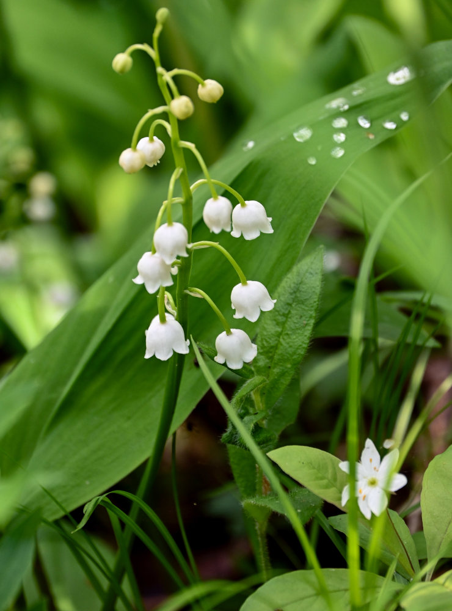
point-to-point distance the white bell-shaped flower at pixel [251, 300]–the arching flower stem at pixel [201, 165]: 30 millimeters.
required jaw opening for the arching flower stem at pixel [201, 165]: 1 millimeter.
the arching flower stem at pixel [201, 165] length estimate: 12 millimeters.
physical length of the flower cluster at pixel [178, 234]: 67 millimeters.
